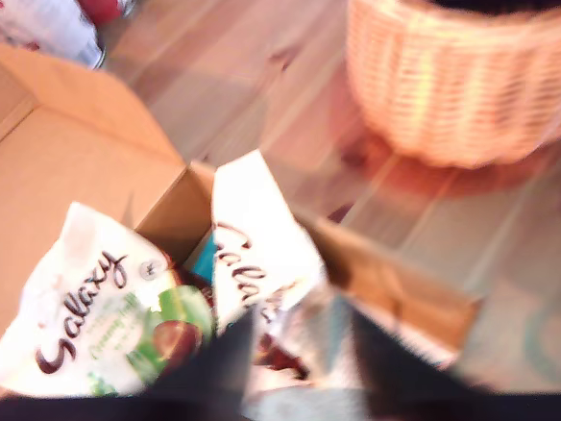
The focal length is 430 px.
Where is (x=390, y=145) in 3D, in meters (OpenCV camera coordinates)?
(0.086, -0.051, 0.341)

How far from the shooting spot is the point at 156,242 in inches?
11.67

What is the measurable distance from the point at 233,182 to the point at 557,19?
0.580 feet

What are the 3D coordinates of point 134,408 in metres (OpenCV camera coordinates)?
(-0.019, 0.026, 0.056)

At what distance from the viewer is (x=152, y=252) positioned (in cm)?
27.6

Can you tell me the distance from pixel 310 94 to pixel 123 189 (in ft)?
0.602

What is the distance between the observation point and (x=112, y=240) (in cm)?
26.8

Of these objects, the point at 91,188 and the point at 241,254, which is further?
the point at 91,188

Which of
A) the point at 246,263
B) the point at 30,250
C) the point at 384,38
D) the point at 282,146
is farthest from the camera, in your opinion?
the point at 282,146

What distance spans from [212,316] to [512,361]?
17.8cm

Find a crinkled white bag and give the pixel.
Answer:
(260, 260)

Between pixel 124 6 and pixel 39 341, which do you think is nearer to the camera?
pixel 39 341

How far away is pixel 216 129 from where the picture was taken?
15.63 inches

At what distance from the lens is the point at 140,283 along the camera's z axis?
271 mm

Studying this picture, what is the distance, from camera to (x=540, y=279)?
266 millimetres

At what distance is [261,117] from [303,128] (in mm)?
42

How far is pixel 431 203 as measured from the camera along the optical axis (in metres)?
0.309

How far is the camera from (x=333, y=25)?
1.396 ft
